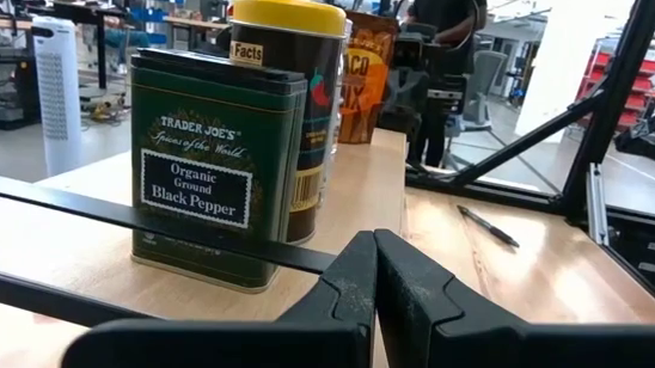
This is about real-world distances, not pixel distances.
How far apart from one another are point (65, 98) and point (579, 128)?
90.37 inches

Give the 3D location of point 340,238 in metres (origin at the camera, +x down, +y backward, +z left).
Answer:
(0.026, -0.188, -0.006)

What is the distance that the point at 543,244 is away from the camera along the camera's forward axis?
610mm

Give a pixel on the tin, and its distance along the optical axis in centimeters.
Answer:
(212, 177), 13.5 centimeters

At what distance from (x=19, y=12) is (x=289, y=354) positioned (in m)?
4.689

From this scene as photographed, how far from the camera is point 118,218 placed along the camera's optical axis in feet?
0.428

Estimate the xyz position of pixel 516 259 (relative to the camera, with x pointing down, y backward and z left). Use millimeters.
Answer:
(110, -549, -273)

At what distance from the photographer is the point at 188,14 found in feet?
14.647

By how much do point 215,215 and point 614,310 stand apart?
528 mm

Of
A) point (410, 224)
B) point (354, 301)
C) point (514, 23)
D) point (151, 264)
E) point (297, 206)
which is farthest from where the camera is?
point (514, 23)

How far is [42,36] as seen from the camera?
1.943m

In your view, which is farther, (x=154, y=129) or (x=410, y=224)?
(x=410, y=224)

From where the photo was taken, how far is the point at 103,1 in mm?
4258

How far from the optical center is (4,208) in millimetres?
179

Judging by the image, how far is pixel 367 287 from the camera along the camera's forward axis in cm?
7.1

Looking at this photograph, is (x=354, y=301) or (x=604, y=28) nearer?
(x=354, y=301)

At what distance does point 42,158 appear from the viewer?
8.933 ft

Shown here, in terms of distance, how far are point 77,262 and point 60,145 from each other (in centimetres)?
241.1
